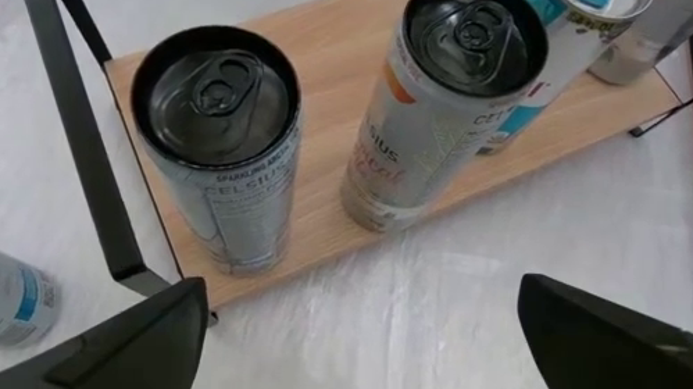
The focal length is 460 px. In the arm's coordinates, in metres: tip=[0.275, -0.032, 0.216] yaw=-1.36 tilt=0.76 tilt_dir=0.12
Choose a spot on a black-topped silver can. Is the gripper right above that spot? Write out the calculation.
Black-topped silver can: at (215, 92)
Spot straight below the gripper: (309, 380)
Offset right in the picture ~ -0.044 m
Offset up in the picture ~ 0.074 m
Picture right, in the arm's axes = (cos(yaw), sin(yaw)) = (cos(-1.36), sin(-1.36)) = (0.209, -0.978)
Picture up, in the arm's axes = (-sin(yaw), cos(yaw)) = (0.978, 0.209)
Move = offset right * picture right + offset up * picture up = -0.044 * (0.209, -0.978) + 0.074 * (0.978, 0.209) = (0.063, 0.058) m
Target = tip + move = (0.275, -0.032) + (0.063, 0.058) = (0.338, 0.026) m
Distance to move = sqrt(0.063**2 + 0.058**2) = 0.086 m
Lined up (within 0.02 m)? 0.086 >= 0.02, so no
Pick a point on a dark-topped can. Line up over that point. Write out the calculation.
Dark-topped can: at (468, 50)
Spot straight below the gripper: (309, 380)
Offset right in the picture ~ 0.043 m
Offset up in the picture ~ 0.096 m
Picture right, in the arm's axes = (cos(yaw), sin(yaw)) = (cos(-1.36), sin(-1.36)) = (0.209, -0.978)
Picture up, in the arm's axes = (-sin(yaw), cos(yaw)) = (0.978, 0.209)
Move = offset right * picture right + offset up * picture up = 0.043 * (0.209, -0.978) + 0.096 * (0.978, 0.209) = (0.103, -0.022) m
Target = tip + move = (0.275, -0.032) + (0.103, -0.022) = (0.378, -0.054) m
Distance to move = sqrt(0.103**2 + (-0.022)**2) = 0.105 m
Lined up to begin with (within 0.02 m)? 0.105 >= 0.02, so no
